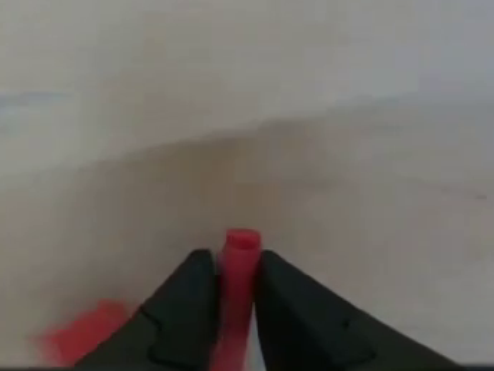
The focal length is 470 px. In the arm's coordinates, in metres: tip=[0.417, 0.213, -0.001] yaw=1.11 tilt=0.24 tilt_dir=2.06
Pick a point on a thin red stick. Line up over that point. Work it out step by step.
Thin red stick: at (242, 242)
Where the gripper would land: (235, 274)
Gap right in the image ≈ 0.000 m
Gap up in the image ≈ 0.010 m
Image right, in the arm's axes = (cos(yaw), sin(yaw)) = (cos(1.11), sin(1.11)) = (0.445, 0.896)
Image up, in the arm's axes = (-sin(yaw), cos(yaw)) = (-0.896, 0.445)
Move = gap right × image right + gap up × image up = 0.000 × (0.445, 0.896) + 0.010 × (-0.896, 0.445) = (-0.009, 0.004) m
New position = tip + move = (0.417, 0.213) + (-0.009, 0.004) = (0.408, 0.217) m
Length of the move = √((-0.009)² + 0.004²) = 0.010 m
Lined up to begin with (within 0.02 m)? 0.010 < 0.02, so yes
